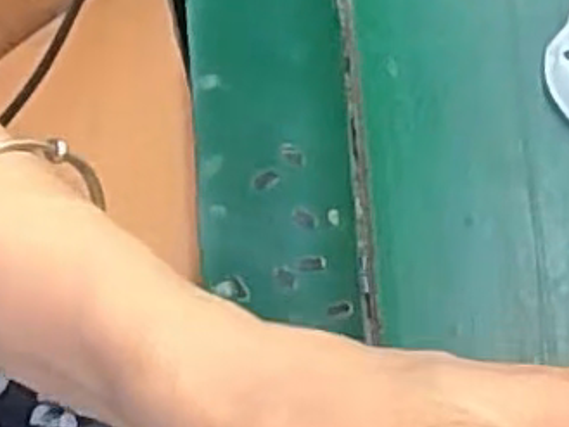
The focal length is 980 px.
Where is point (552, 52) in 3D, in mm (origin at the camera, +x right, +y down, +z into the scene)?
(87, -52, 314)

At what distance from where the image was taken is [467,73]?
0.327 m

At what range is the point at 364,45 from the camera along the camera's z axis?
0.339 meters

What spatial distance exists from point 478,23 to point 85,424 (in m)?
0.237

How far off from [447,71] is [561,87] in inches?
1.54

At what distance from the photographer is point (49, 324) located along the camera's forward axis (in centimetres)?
23.5

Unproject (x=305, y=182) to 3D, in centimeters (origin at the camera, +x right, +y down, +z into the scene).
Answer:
(0.7, -1.0, 32.0)

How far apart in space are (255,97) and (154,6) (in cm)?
34.3

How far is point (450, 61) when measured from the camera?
1.080 ft

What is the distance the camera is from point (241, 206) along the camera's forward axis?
321 millimetres

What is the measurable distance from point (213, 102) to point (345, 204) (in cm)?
5.7

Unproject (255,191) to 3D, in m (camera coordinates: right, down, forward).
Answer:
(-0.009, -0.007, 0.322)

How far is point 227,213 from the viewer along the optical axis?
32.0 cm

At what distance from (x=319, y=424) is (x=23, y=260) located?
0.302ft

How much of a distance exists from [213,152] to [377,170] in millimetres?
54

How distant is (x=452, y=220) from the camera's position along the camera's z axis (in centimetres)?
31.5

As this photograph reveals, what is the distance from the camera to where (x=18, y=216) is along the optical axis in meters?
0.248

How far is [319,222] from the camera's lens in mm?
316
